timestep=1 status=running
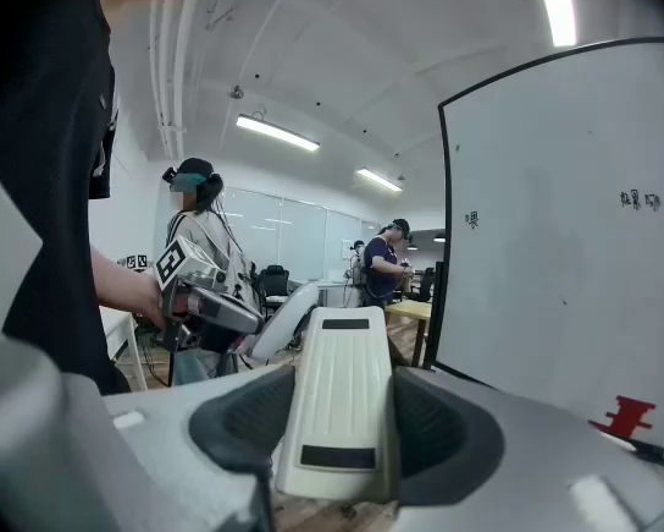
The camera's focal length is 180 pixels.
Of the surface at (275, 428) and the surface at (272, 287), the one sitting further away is the surface at (272, 287).
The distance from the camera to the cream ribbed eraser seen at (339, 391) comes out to 0.08m.
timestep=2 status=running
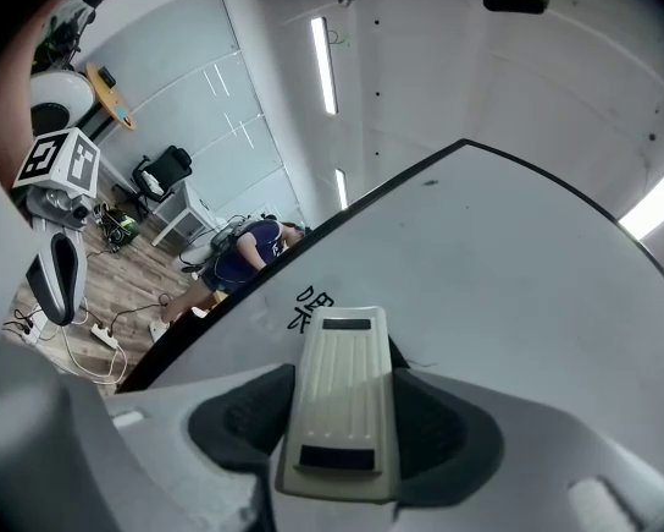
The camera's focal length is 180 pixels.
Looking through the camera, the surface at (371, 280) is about 0.18m away.
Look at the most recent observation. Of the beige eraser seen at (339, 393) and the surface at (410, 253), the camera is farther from the surface at (410, 253).
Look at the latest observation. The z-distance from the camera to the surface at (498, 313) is 0.12m.
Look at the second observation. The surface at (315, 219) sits 5.18m from the camera.
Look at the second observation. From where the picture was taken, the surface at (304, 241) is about 0.23m away.
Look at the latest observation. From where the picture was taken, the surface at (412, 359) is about 0.13m away.
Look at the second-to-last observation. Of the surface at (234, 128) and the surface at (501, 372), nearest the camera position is the surface at (501, 372).
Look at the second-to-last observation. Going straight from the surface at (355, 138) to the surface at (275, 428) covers 4.34m.
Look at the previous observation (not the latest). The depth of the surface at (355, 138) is 3.41m.
